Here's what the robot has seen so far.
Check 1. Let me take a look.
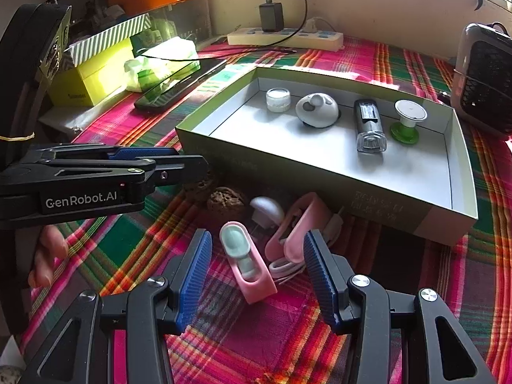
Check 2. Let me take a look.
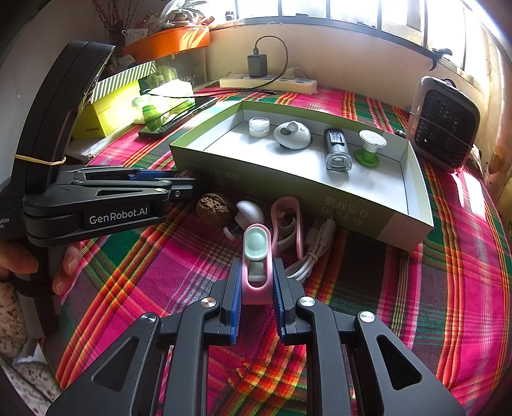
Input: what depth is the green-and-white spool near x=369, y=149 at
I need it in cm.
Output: 18.4
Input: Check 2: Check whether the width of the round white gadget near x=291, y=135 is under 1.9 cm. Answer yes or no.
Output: No.
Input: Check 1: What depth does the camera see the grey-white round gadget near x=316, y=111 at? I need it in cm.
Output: 22.5
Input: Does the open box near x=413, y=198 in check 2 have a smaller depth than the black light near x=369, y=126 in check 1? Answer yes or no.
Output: Yes.
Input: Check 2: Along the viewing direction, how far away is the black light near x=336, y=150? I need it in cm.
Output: 18.1
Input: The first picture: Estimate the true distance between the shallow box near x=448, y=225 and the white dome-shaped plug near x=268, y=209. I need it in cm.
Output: 12.1
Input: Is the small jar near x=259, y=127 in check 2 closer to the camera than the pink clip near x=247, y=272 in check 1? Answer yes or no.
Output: No.
